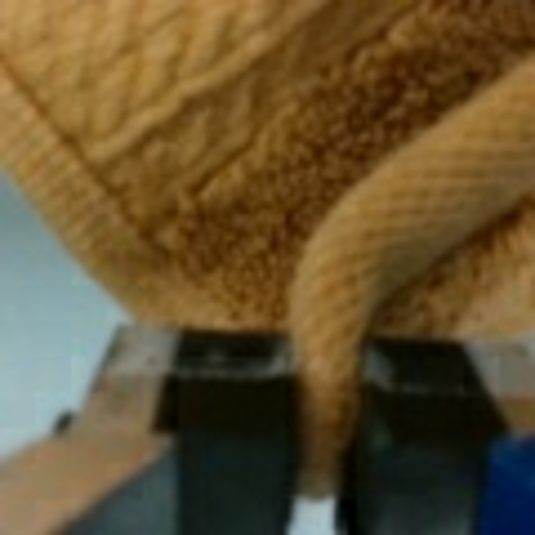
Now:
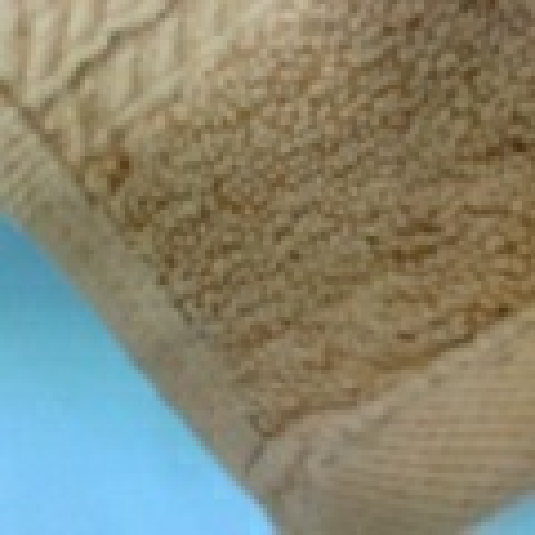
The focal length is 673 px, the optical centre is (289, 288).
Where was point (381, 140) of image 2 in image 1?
moved
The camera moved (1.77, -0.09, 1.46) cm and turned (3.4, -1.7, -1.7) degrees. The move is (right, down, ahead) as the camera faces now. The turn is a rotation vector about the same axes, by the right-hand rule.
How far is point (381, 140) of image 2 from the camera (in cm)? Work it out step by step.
Match in image 1: it moved, so can't triangulate
Estimated depth ≈ 7.2 cm
